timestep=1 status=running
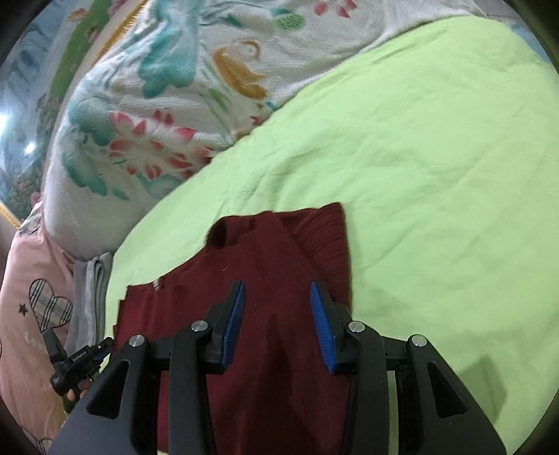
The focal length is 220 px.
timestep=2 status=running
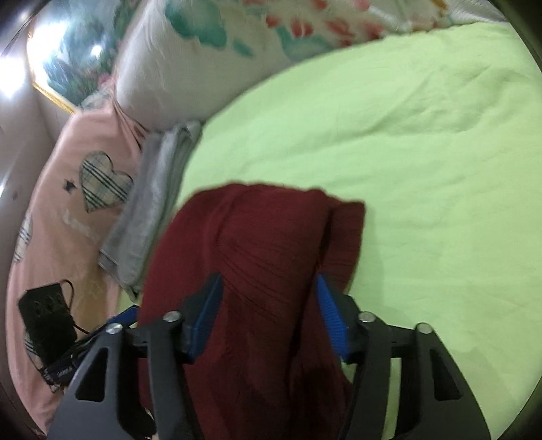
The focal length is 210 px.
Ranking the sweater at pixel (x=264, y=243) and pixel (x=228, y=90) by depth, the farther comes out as pixel (x=228, y=90).
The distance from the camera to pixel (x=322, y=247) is 6.2 inches.
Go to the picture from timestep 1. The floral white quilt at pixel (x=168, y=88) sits 11.1 inches from the camera.
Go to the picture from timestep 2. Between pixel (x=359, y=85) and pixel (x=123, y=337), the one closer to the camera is pixel (x=123, y=337).
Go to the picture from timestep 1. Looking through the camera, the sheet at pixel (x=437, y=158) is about 5.0 inches away.
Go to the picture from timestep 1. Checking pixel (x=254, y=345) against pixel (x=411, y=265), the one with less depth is pixel (x=411, y=265).
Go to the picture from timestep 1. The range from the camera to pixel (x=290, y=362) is 4.8 inches.
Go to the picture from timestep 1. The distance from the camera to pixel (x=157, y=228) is 15.4 inches.
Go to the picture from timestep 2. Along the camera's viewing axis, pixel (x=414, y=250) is 5.0 inches out.
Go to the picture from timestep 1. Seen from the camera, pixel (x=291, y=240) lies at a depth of 6.8 inches.
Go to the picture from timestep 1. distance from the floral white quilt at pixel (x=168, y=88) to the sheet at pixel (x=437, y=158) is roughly 15.9 inches
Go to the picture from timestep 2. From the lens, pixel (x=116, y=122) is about 19.8 inches away.
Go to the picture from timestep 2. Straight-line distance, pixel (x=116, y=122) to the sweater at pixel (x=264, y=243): 28.1 inches.
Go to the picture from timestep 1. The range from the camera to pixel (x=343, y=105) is 8.7 inches.
